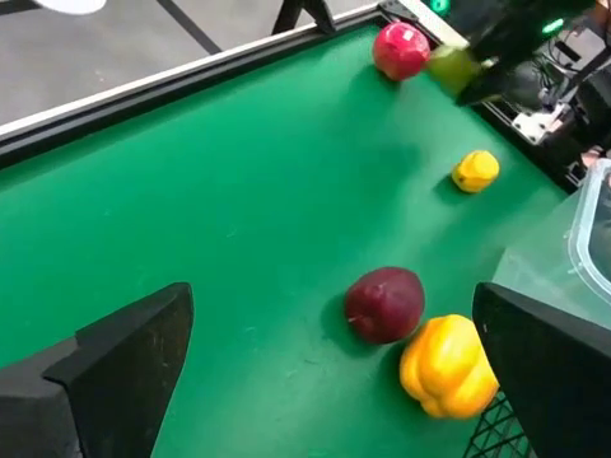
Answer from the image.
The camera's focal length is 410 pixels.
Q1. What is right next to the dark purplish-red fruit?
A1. The large yellow pepper

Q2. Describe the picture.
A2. A gripper's black fingers reach over a green table with a yellow pepper, a dark red fruit, a small yellow object and a bright red fruit, while blurry robotic equipment is near a green object at the top right.

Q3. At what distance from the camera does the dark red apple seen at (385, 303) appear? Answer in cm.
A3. 34.6 centimeters

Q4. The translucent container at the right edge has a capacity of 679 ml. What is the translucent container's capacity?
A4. 679 ml

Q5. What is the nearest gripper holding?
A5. Nothing

